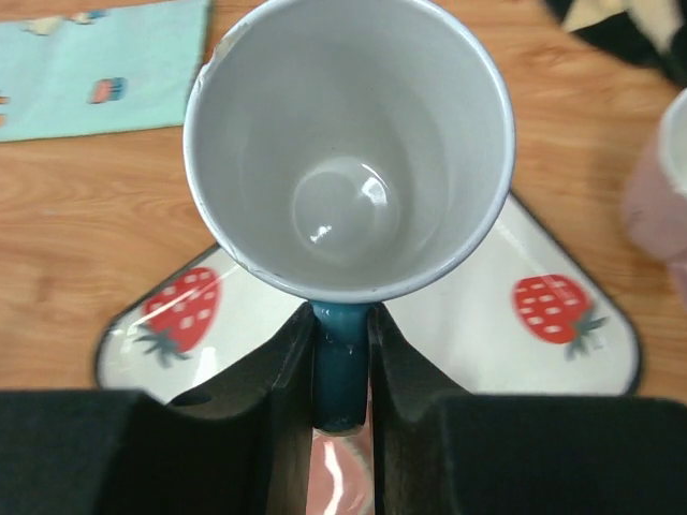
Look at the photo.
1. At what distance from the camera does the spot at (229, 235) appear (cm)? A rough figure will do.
11
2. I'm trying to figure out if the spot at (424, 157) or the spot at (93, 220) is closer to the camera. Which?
spot at (424, 157)
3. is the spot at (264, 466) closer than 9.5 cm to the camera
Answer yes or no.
yes
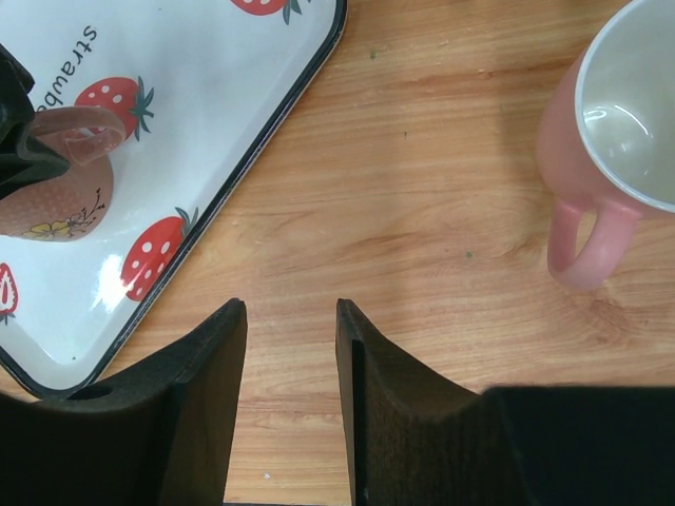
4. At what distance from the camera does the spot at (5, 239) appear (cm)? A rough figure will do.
33
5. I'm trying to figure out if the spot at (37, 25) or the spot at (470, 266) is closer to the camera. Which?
spot at (470, 266)
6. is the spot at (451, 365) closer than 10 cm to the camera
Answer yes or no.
no
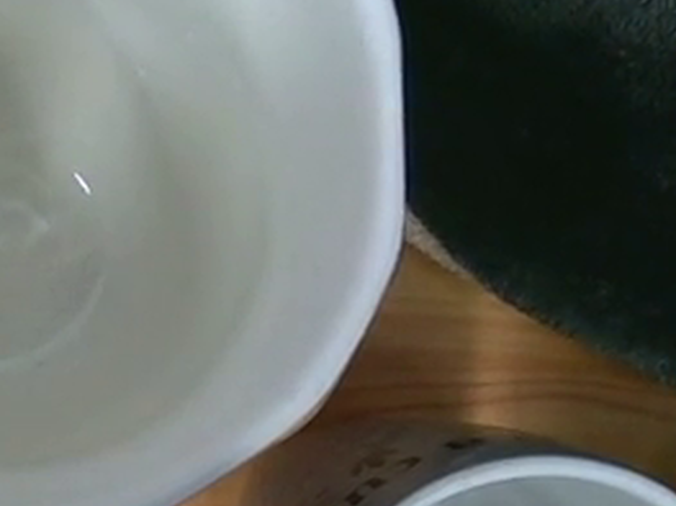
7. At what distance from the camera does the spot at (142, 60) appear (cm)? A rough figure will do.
13
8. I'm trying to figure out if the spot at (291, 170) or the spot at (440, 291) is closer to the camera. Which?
spot at (291, 170)
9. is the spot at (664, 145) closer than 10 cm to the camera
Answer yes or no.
no
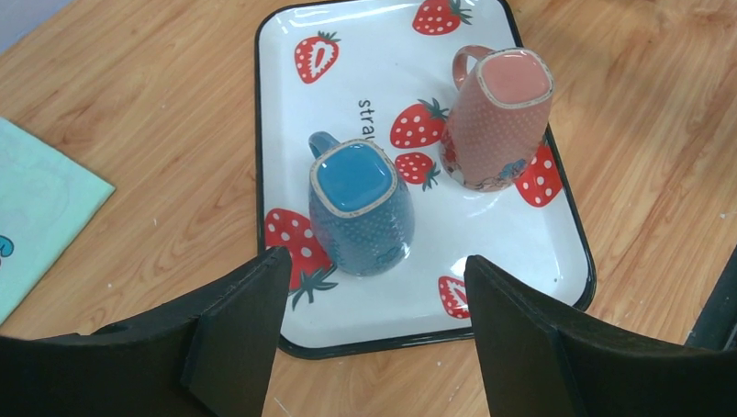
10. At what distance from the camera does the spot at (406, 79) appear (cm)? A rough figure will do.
40
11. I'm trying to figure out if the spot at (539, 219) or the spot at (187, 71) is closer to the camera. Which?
spot at (539, 219)
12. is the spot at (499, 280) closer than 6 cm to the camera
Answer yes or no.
no
